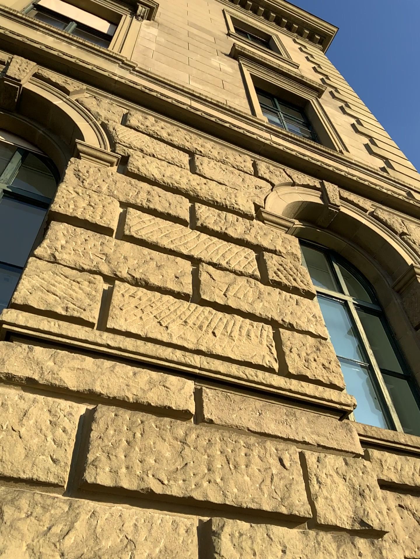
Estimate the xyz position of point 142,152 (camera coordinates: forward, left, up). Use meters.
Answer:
(4.90, 0.70, 1.28)

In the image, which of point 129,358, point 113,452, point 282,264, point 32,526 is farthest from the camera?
point 282,264

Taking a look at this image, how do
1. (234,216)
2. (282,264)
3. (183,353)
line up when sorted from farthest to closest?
(234,216), (282,264), (183,353)

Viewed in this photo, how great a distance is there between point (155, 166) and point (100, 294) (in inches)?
83.2

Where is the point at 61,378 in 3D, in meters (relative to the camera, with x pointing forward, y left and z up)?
(2.54, 0.80, -0.56)

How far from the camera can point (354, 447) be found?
10.1ft

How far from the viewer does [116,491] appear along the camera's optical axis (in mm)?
2240

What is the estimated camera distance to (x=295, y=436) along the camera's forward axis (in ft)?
9.66

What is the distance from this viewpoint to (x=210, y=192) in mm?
4930

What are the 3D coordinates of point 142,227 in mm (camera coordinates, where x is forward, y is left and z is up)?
(3922, 562, 396)

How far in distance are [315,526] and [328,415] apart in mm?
883

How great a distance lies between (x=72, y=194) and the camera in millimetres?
3803

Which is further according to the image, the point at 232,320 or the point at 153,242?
the point at 153,242

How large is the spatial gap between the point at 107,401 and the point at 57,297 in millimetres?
780

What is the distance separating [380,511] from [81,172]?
343 cm

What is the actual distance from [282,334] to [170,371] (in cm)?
107

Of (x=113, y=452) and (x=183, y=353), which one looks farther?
(x=183, y=353)

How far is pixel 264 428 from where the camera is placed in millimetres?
2916

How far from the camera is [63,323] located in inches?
111

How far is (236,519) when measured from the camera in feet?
7.80

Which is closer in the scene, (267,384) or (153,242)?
(267,384)

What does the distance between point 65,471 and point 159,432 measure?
53 cm

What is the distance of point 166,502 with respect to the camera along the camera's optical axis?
7.55 feet
